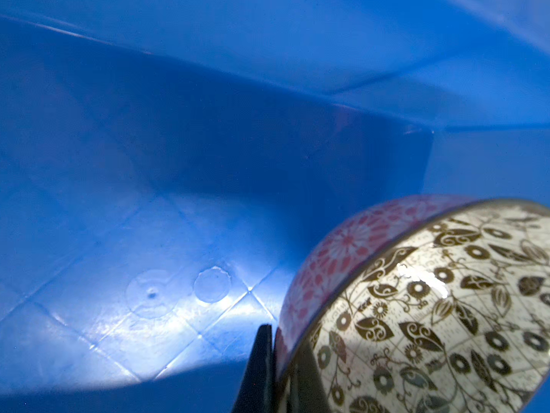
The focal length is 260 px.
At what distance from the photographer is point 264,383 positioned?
69mm

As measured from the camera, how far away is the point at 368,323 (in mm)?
132

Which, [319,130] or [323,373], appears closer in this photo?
[323,373]

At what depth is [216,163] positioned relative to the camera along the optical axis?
0.424 ft

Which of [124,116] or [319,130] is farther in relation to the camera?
[319,130]

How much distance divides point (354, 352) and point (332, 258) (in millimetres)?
82

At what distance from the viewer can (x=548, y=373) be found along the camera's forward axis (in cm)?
10.7

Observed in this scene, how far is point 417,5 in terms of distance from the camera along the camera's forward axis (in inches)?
1.97

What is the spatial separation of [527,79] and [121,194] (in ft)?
0.52

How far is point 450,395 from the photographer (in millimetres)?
118

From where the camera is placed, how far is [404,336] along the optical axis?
0.13m

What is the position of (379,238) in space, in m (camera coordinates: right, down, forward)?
(0.027, 0.008, 0.066)

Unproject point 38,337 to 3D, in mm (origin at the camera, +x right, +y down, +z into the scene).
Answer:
(-109, 56, 124)

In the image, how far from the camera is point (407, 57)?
0.07m

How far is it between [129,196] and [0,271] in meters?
0.06

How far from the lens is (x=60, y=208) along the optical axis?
0.11m

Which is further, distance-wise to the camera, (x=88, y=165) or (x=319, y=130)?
(x=319, y=130)

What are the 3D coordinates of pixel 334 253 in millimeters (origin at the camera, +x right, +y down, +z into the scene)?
(17, 12, 72)

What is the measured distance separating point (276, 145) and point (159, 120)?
58 millimetres

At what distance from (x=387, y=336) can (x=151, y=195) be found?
0.13 m

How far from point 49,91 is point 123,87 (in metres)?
0.03
